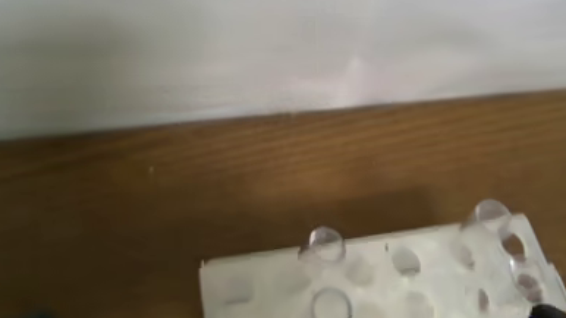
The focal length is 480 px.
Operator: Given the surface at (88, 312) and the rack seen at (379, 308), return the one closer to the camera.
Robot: The rack seen at (379, 308).
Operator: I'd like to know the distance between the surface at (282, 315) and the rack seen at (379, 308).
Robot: 4.7 centimeters.
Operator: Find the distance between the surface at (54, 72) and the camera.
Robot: 30.0 centimeters.
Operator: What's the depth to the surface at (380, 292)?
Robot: 23.2 centimeters.
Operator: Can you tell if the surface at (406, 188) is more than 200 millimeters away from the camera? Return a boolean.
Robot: True
